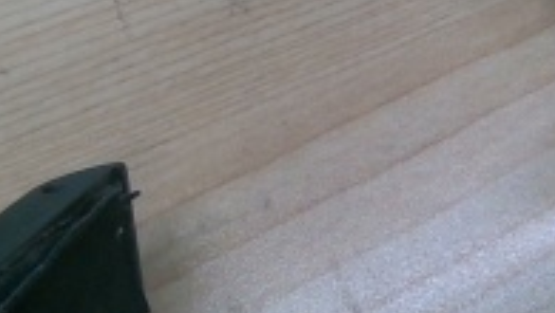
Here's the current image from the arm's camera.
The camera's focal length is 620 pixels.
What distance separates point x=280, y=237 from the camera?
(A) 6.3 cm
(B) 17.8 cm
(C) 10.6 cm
C
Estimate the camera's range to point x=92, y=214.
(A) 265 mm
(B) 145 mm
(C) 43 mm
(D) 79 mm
D
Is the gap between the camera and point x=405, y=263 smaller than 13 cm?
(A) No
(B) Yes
B
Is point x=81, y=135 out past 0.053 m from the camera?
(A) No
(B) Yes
B
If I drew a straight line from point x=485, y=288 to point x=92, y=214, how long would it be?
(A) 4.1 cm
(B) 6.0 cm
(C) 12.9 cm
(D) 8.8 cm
B
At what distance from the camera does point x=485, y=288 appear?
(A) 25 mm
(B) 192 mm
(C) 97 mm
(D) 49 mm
C
